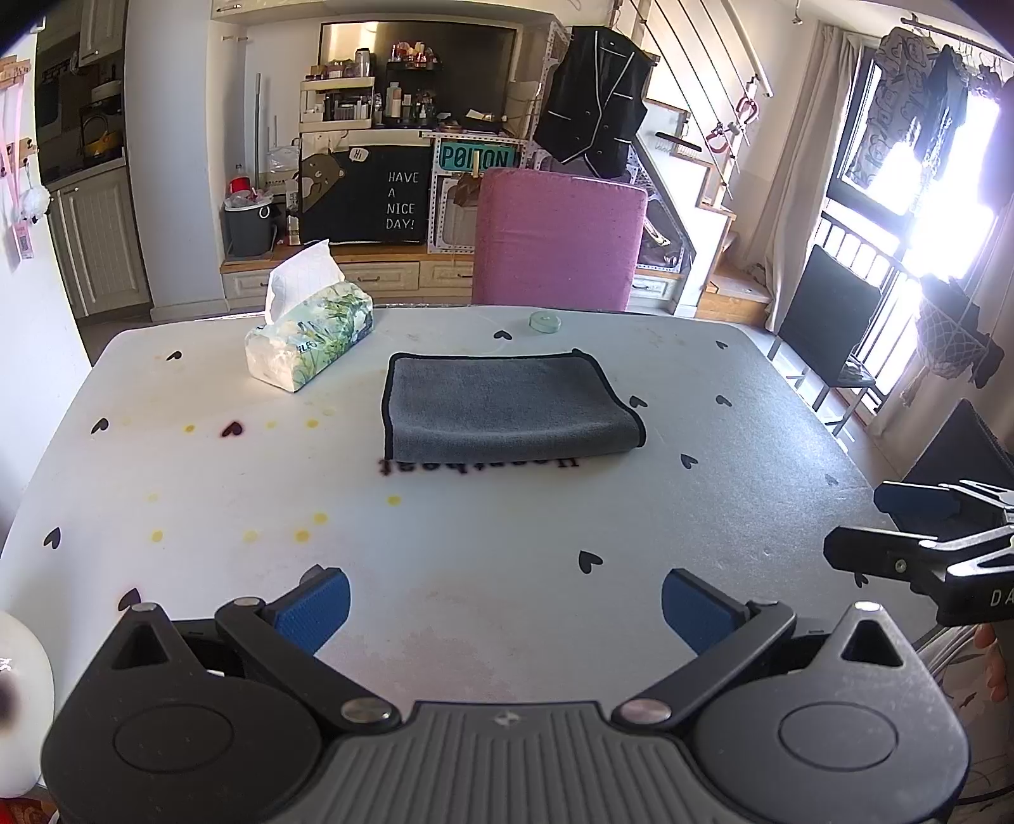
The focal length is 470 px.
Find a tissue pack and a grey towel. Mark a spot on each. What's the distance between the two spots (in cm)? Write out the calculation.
Tissue pack: pixel (310, 336), depth ≈ 52.9 cm
Grey towel: pixel (507, 405), depth ≈ 55.9 cm
Gap across the image ≈ 25.5 cm
Depth gap = 55.9 - 52.9 = 3.0 cm
Total distance = sqrt(gap across the image^2 + depth gap^2) = sqrt(25.5^2 + 3.0^2) = 25.7 cm
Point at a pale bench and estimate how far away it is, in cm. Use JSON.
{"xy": [190, 482], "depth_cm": 42.6}
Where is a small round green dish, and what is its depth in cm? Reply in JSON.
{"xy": [545, 321], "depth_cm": 71.9}
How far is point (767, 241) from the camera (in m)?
2.556
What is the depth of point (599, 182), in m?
1.731
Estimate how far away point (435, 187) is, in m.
1.813
